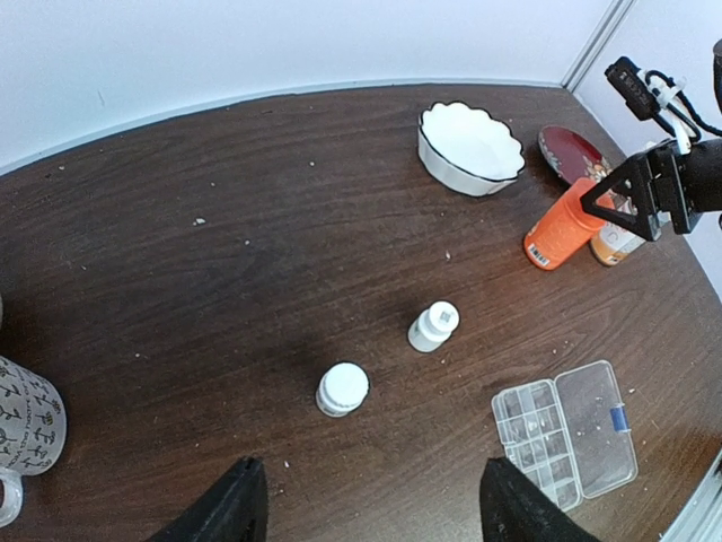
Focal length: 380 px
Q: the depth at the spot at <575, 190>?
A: Approximately 33.1 centimeters
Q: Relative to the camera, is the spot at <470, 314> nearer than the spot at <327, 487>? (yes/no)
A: No
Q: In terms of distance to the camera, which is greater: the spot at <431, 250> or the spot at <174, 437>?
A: The spot at <431, 250>
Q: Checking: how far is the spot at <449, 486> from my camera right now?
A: Approximately 28.0 centimeters
